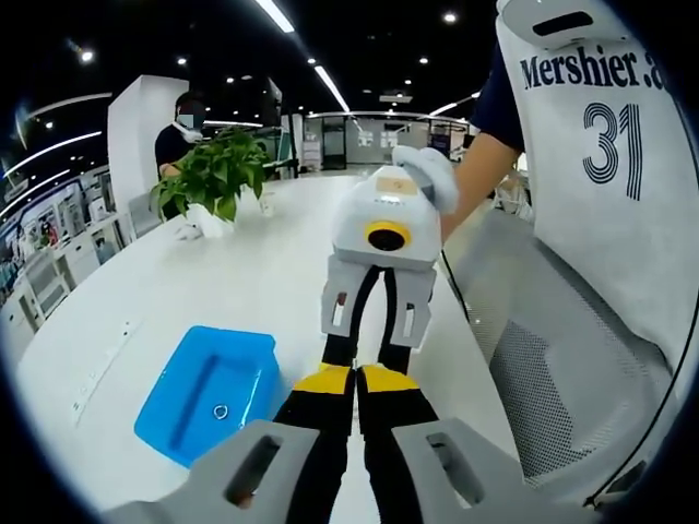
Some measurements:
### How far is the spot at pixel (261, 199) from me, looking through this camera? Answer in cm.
72.6

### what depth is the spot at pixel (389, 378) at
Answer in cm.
9.6

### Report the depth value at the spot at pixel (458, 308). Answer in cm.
33.6

